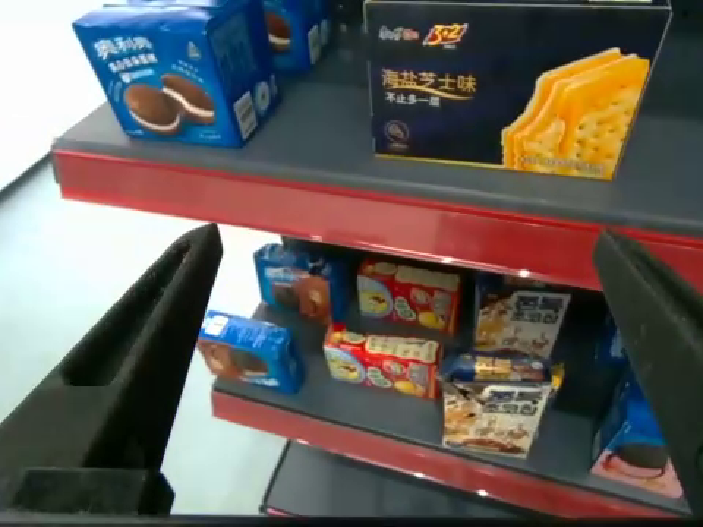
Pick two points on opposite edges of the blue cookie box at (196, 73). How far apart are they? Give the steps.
Actual size ≈ 12.5 cm
Edge pixels: (95, 73), (273, 73)
Size in pixels = 273 − 95 = 178 px
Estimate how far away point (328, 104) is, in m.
0.382
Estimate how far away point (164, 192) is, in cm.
35.1
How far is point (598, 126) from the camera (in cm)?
27.1
